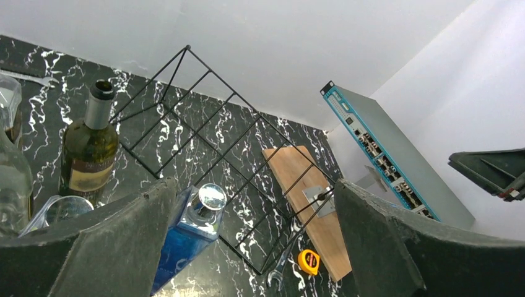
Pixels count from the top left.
### Which way, and how far, should the hand shift sideways to be centered on the blue bottle @ 194,227 (cm)? Use signs: + is right.
-6.9

### How far is the blue bottle @ 194,227 in front of your fingers, counting only the direction they point (cm)?
4.5

